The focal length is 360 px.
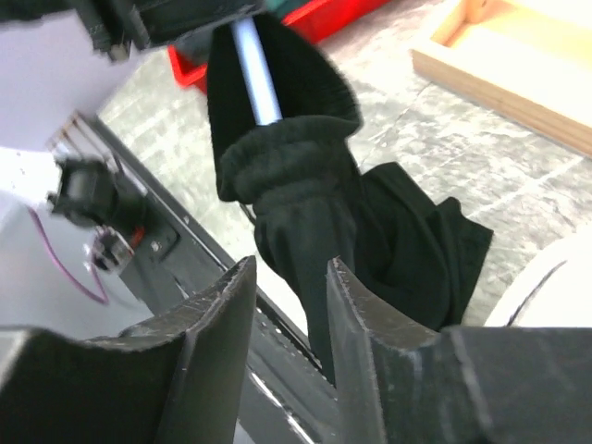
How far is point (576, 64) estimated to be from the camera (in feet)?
1.401

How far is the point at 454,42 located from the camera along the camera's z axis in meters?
0.488

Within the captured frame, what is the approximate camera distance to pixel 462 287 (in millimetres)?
401

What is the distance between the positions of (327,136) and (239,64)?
0.290 ft

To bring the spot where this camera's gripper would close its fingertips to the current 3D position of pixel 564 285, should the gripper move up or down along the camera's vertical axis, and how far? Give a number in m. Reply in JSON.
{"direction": "down", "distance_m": 0.040}

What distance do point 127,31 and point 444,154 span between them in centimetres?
37.6

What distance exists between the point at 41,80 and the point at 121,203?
1.049 feet

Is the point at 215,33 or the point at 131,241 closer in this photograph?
the point at 215,33

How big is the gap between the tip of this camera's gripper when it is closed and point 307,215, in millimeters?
40

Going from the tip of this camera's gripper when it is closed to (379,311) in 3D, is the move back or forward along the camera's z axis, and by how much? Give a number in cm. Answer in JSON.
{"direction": "back", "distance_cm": 6.1}

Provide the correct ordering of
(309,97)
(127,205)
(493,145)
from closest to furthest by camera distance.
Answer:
(309,97), (493,145), (127,205)

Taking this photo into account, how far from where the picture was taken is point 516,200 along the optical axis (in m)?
0.414

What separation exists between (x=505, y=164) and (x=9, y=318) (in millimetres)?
814

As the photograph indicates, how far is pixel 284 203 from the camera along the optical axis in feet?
0.608

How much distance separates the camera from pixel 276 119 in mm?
200

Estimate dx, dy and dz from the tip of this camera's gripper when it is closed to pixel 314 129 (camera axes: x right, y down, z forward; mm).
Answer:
(11, -67, 43)

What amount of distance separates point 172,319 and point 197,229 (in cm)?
48.7

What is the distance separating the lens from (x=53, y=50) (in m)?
0.626

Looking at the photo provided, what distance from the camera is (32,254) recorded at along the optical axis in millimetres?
655

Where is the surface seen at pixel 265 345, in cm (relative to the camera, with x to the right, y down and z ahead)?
(-4.8, 16.1, 46.5)

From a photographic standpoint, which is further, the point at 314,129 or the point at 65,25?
the point at 65,25

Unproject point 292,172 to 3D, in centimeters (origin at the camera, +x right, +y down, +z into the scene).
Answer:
(-0.5, -2.4, 18.5)

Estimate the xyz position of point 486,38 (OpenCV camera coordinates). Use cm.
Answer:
(24.1, -24.0, 47.4)

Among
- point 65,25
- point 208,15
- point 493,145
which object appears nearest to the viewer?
point 208,15

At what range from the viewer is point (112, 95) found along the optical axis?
710mm

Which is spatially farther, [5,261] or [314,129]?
[5,261]

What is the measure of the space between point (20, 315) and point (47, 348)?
76.1cm
